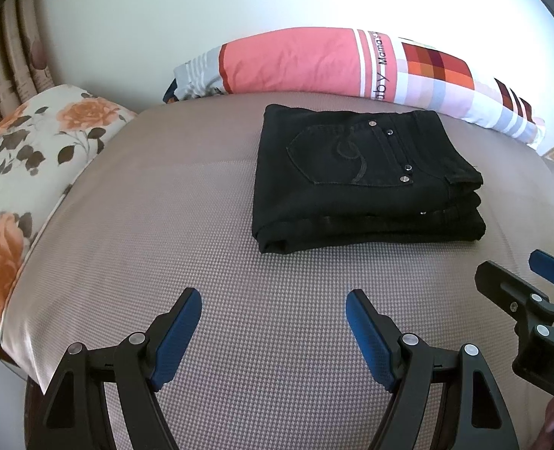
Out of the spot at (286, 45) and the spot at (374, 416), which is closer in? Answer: spot at (374, 416)
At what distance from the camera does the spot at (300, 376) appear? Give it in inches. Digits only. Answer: 6
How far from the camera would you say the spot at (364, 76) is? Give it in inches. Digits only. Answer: 15
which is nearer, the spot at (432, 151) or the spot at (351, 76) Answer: spot at (432, 151)
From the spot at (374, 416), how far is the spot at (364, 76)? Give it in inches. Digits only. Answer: 20
